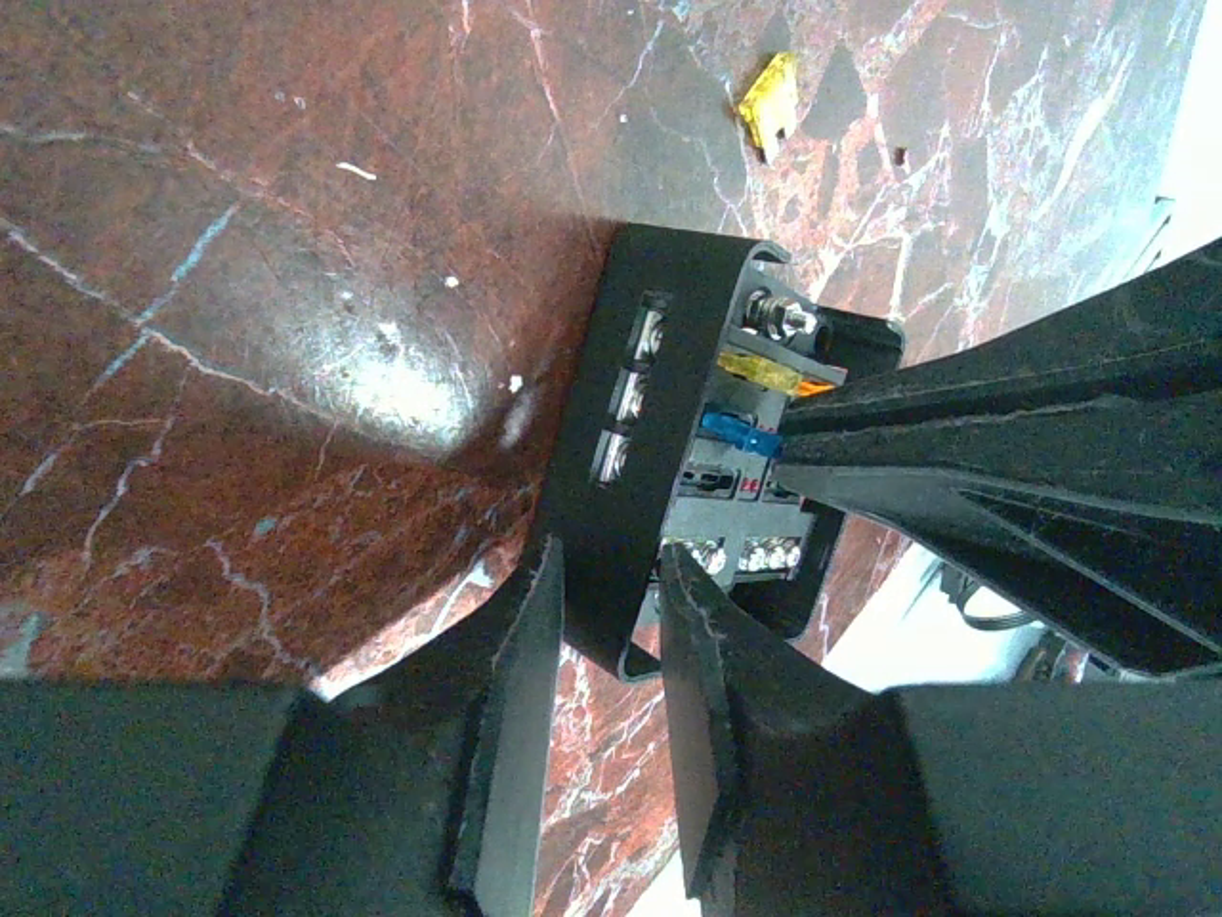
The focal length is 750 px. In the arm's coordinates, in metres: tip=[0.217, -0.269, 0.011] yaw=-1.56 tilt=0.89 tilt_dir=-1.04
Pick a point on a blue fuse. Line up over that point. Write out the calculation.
Blue fuse: at (728, 428)
Spot straight below the gripper: (581, 550)
Offset right in the picture ≈ 0.029 m
Offset up in the picture ≈ 0.021 m
Picture right, in the arm's axes = (cos(yaw), sin(yaw)) = (cos(-1.56), sin(-1.56)) = (0.011, -1.000)
Picture up, in the arm's axes = (-sin(yaw), cos(yaw)) = (1.000, 0.011)
Move = offset right * picture right + offset up * picture up = 0.029 * (0.011, -1.000) + 0.021 * (1.000, 0.011) = (0.021, -0.029) m
Target = tip + move = (0.217, -0.269) + (0.021, -0.029) = (0.238, -0.298) m
Length of the move = sqrt(0.021^2 + (-0.029)^2) = 0.036 m
Lined up before the move (within 0.02 m)? 0.036 >= 0.02, so no
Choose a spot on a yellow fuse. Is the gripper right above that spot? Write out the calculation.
Yellow fuse: at (770, 104)
Spot straight below the gripper: (581, 550)
Offset right in the picture ≈ 0.075 m
Offset up in the picture ≈ 0.078 m
Picture right, in the arm's axes = (cos(yaw), sin(yaw)) = (cos(-1.56), sin(-1.56)) = (0.011, -1.000)
Picture up, in the arm's axes = (-sin(yaw), cos(yaw)) = (1.000, 0.011)
Move = offset right * picture right + offset up * picture up = 0.075 * (0.011, -1.000) + 0.078 * (1.000, 0.011) = (0.079, -0.074) m
Target = tip + move = (0.217, -0.269) + (0.079, -0.074) = (0.296, -0.343) m
Length of the move = sqrt(0.079^2 + (-0.074)^2) = 0.108 m
Lined up (within 0.02 m)? 0.108 >= 0.02, so no
